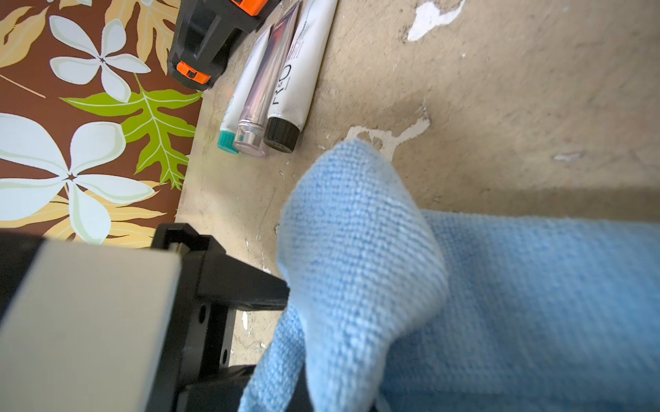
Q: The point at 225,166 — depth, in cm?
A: I'd say 35.5 cm.
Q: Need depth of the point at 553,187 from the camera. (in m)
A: Depth: 0.084 m.
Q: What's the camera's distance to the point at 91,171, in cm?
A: Around 49.6 cm.
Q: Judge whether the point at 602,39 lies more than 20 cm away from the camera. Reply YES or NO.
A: NO.
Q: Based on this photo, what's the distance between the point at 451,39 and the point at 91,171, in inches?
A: They're about 27.1 in apart.
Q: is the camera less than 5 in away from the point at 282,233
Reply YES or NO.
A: YES.
